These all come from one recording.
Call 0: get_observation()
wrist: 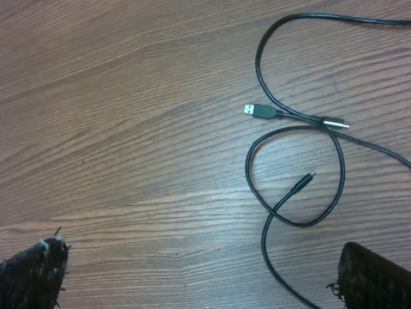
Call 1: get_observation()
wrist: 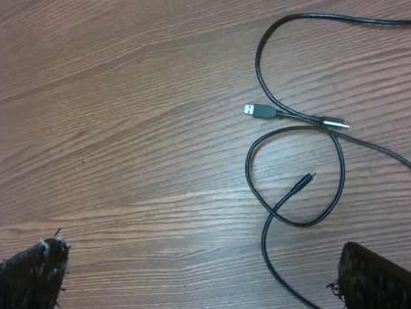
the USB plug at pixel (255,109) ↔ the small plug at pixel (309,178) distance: 4.1 in
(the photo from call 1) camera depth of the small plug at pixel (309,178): 12.8 in
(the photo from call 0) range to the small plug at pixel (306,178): 12.8 in
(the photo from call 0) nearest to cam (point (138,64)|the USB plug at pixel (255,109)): the USB plug at pixel (255,109)
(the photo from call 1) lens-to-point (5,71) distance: 18.6 in
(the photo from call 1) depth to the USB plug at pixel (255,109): 13.5 in
